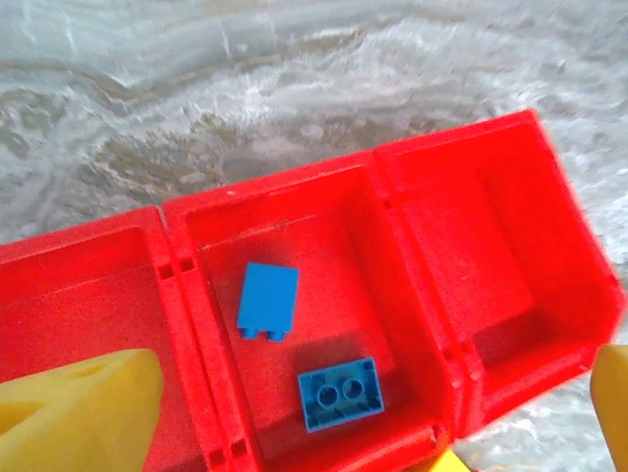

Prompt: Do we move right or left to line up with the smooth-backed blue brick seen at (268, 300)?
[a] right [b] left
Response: b

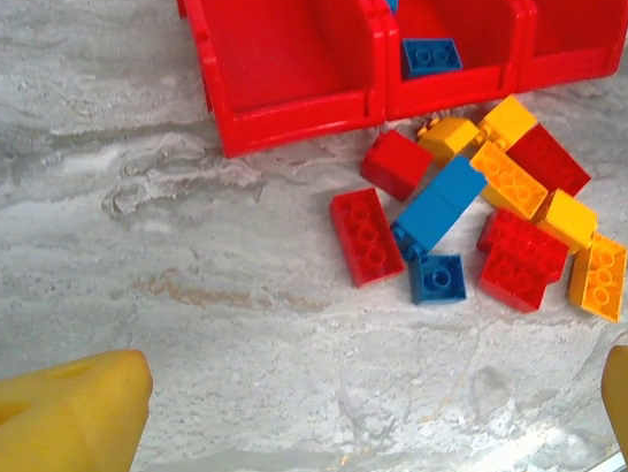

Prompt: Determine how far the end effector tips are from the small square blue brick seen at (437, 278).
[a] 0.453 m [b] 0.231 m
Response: b

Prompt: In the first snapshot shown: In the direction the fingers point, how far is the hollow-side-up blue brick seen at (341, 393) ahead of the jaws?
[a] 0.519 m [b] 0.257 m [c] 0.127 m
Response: c

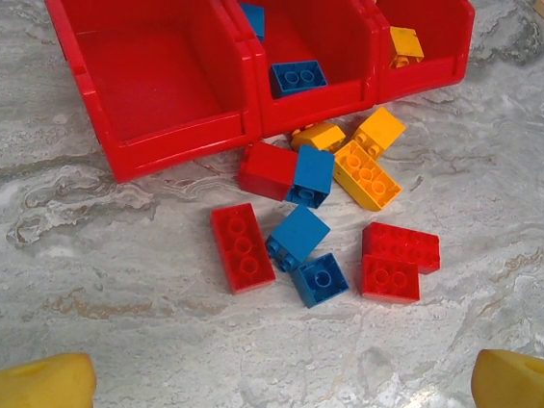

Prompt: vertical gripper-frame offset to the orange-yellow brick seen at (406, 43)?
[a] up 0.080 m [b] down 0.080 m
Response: a

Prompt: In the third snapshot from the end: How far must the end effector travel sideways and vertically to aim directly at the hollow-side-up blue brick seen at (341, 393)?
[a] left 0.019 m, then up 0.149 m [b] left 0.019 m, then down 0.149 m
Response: b

